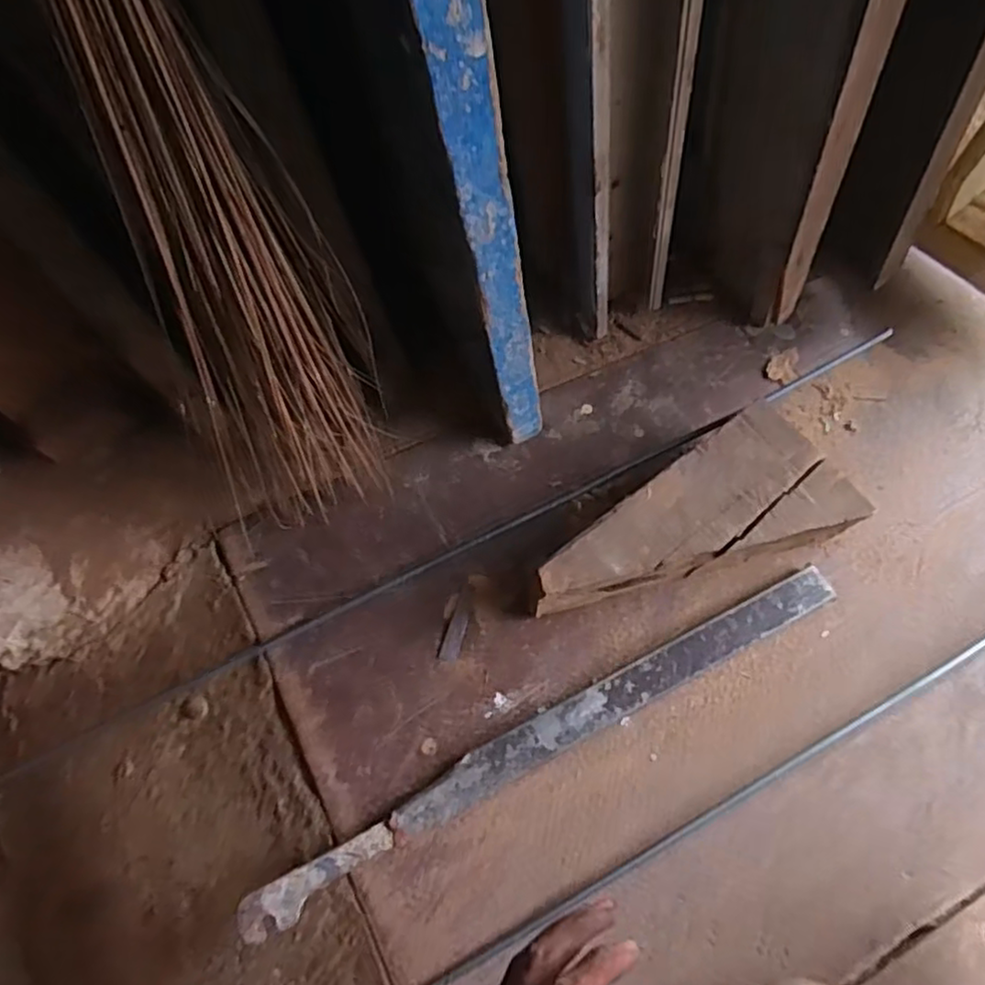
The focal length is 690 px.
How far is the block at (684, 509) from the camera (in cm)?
60.0
